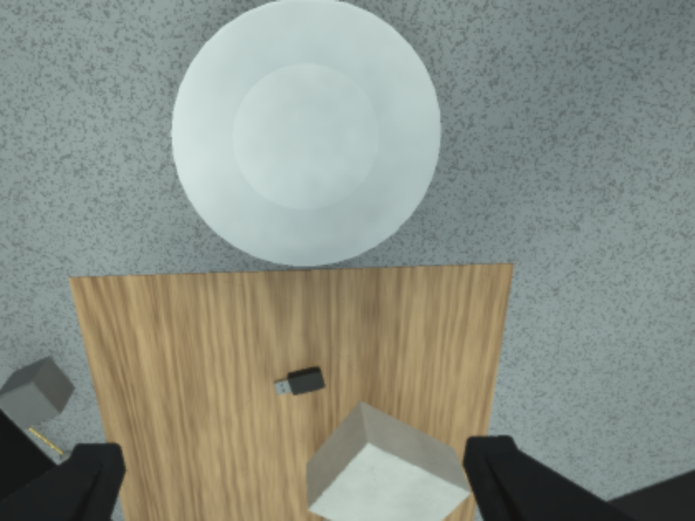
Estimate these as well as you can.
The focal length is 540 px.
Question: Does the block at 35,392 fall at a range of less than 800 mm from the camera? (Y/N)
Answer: Y.

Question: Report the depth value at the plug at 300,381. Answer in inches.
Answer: 16.7 in.

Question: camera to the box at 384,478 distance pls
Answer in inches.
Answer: 16.6 in.

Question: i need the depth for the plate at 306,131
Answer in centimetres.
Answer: 34.8 cm.

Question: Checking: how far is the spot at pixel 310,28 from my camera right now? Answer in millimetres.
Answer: 314 mm.

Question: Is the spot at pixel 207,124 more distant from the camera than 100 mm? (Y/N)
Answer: Y.

